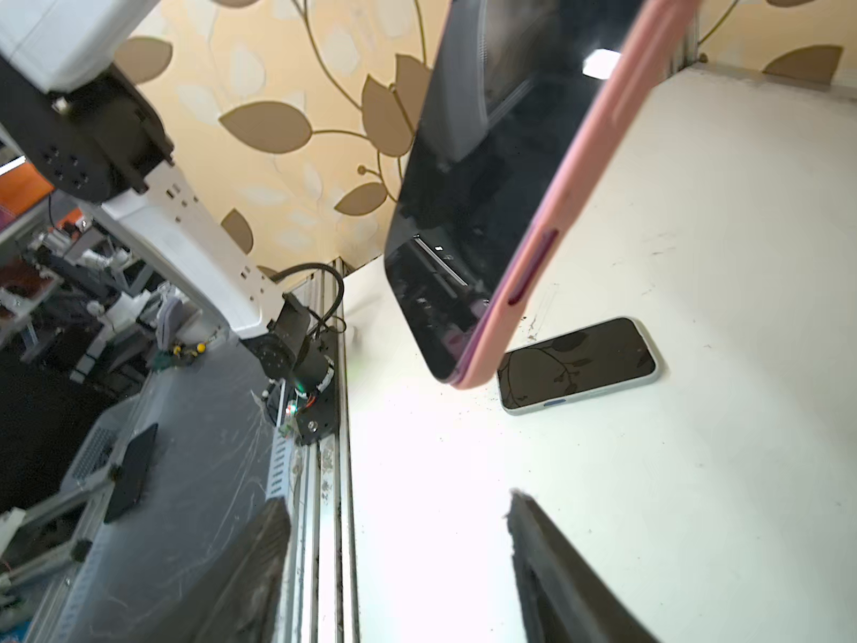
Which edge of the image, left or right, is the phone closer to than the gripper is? right
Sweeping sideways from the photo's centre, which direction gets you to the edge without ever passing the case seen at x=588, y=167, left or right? left
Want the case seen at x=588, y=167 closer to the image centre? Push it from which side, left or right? right
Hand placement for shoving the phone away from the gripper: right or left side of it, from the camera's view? left
